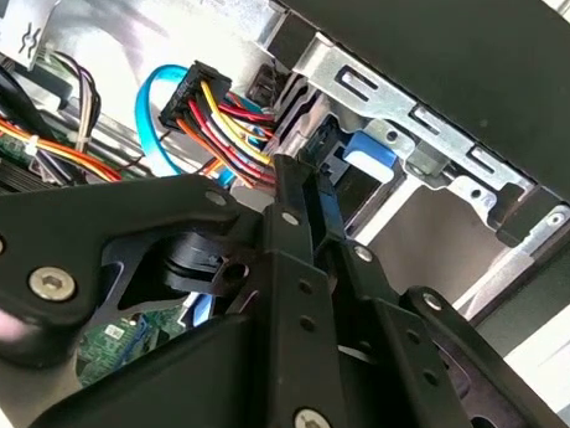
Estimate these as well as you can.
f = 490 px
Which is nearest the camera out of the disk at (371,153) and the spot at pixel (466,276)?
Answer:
disk at (371,153)
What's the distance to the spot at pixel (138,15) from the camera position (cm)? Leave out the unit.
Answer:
28.7
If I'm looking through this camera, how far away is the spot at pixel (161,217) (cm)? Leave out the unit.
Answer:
9.6
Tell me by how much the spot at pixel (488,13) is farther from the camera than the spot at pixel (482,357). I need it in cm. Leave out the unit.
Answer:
2.0
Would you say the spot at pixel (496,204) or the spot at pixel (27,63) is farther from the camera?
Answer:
spot at pixel (27,63)
